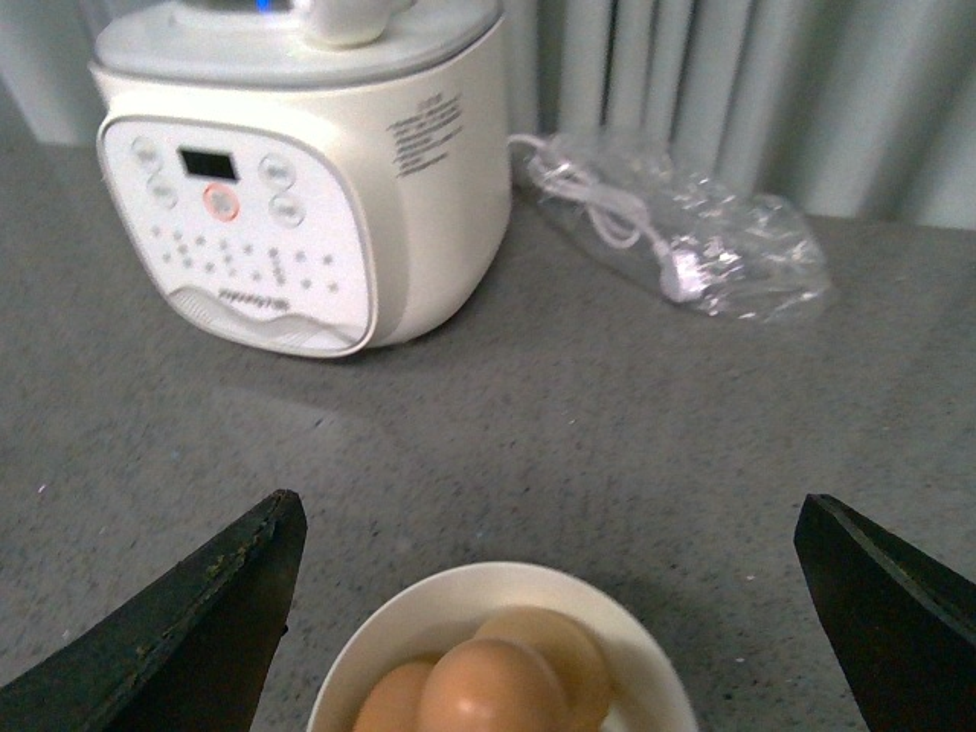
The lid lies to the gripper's left.
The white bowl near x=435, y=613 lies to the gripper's left.
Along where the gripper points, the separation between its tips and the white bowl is 69mm.
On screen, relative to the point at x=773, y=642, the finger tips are higher.
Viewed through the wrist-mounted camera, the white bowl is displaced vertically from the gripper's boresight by 113mm down.
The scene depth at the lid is 287mm.
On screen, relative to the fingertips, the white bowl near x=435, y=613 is lower.
